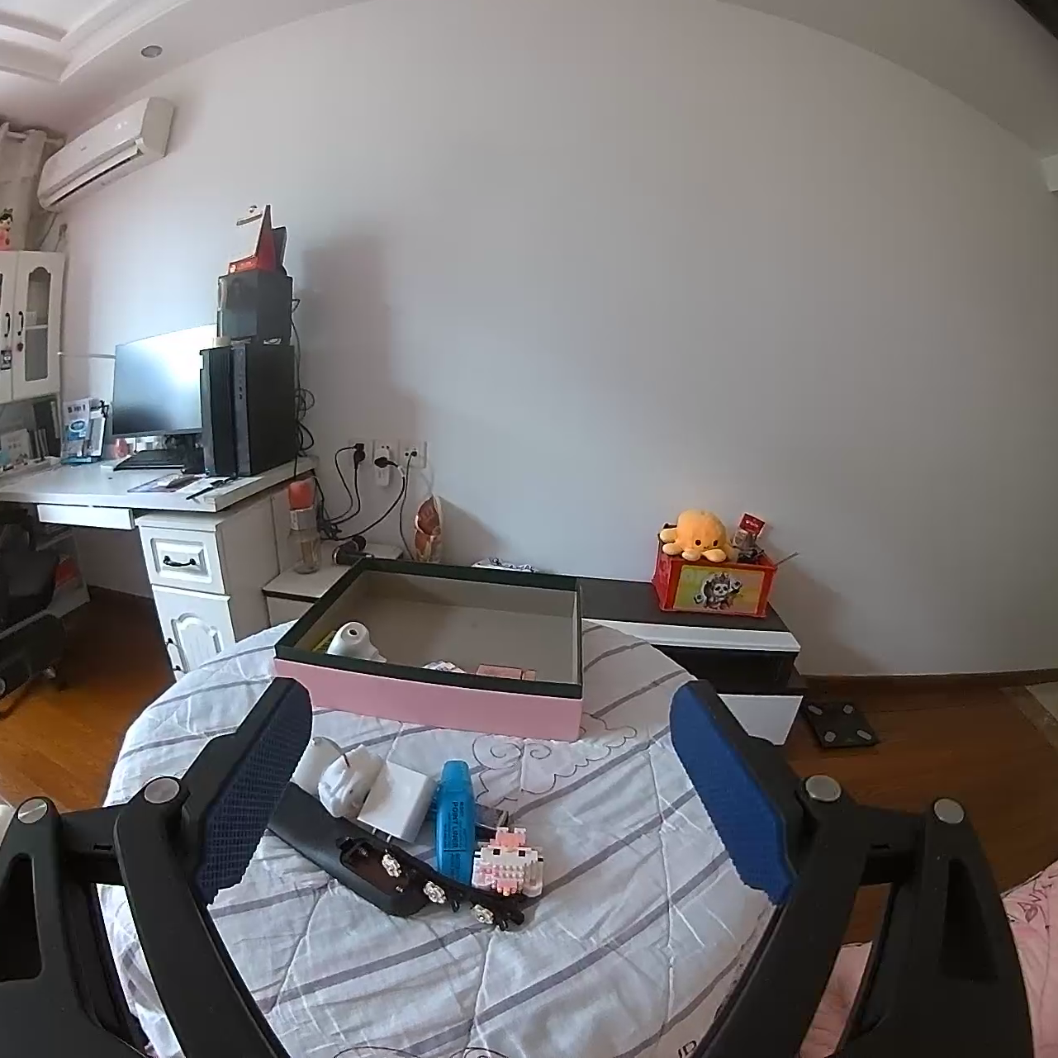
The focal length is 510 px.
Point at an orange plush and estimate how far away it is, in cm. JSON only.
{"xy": [696, 538], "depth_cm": 127.0}
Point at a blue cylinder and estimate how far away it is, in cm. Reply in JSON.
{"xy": [453, 787], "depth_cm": 31.9}
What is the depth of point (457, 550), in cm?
158.8
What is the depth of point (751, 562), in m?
1.301
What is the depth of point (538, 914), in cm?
24.8
